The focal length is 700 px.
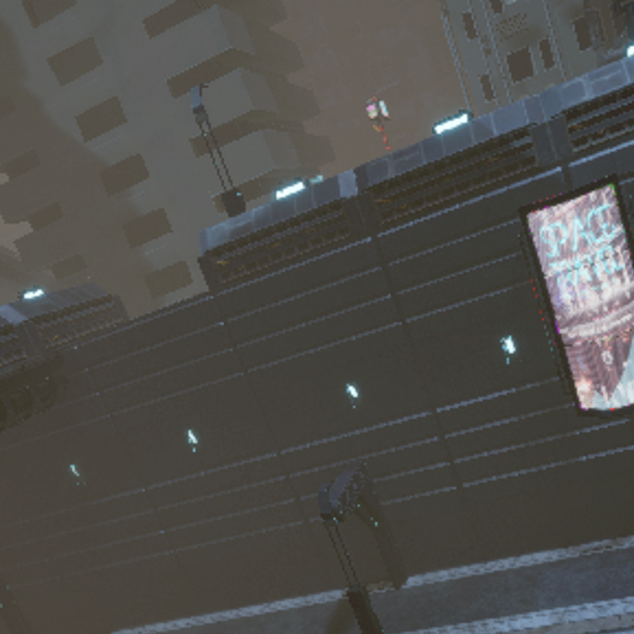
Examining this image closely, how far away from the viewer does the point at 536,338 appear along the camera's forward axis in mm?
21802

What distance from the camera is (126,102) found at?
40020 millimetres

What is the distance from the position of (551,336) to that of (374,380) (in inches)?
235

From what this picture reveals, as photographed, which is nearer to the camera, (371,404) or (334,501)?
(334,501)

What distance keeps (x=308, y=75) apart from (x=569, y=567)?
2109 inches

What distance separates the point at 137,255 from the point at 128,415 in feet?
54.5

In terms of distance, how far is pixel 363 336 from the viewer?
23313 millimetres

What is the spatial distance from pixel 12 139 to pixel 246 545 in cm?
2822

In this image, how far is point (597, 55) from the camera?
3033 centimetres

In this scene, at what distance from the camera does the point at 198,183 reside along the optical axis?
39473 millimetres

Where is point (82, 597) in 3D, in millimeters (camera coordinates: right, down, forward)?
(-10203, 12343, 29725)

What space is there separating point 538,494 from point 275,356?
10.1 meters

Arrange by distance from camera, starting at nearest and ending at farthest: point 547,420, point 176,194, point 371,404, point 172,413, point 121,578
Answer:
point 547,420
point 371,404
point 172,413
point 121,578
point 176,194

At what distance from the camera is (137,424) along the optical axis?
26.7m

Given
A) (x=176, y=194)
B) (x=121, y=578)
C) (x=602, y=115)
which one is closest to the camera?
(x=602, y=115)

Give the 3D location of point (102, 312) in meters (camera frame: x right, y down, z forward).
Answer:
(-8.78, 0.06, 29.88)

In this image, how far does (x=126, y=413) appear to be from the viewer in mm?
26762

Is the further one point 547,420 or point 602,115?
point 547,420

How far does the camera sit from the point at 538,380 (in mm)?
22037

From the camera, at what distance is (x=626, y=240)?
19.9 metres

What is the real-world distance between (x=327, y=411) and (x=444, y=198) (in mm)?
8102

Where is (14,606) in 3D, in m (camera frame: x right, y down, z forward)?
(-13.40, 12.96, 30.38)

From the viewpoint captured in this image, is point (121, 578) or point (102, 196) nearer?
point (121, 578)
